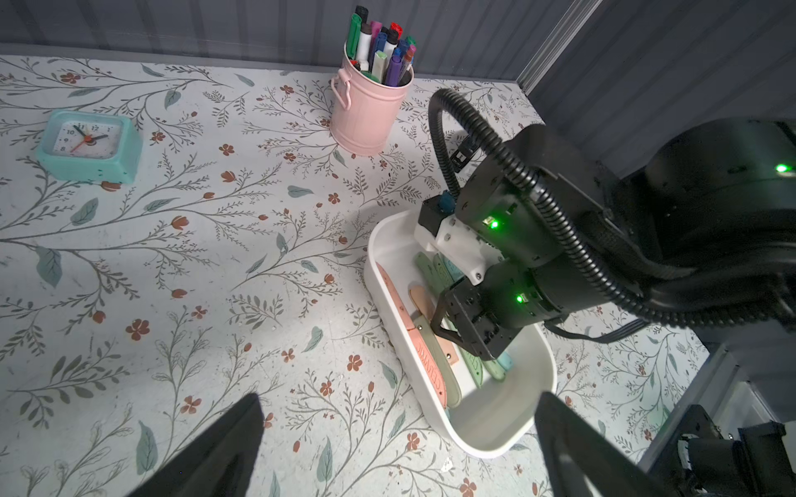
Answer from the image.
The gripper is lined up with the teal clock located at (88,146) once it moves 30.2 cm to the left and 4.9 cm up.
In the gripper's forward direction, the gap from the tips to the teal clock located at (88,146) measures 22.2 cm.
